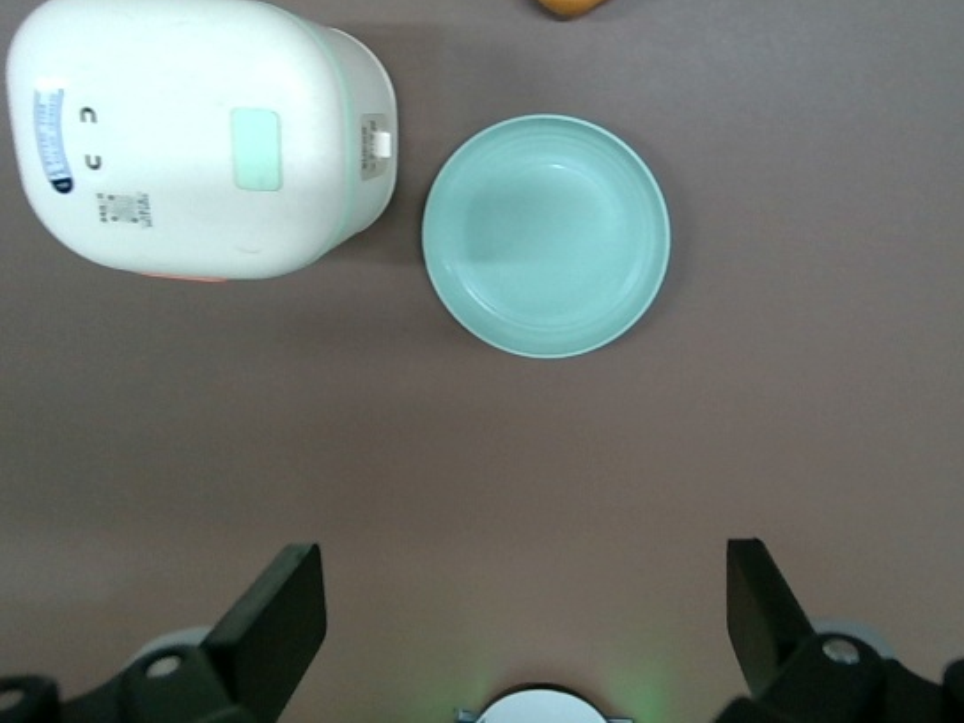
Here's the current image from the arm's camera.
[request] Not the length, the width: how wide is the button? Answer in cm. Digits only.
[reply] 2.6
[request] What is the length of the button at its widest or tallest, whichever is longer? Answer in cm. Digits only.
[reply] 4.4
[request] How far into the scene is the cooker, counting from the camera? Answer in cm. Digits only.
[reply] 37.3
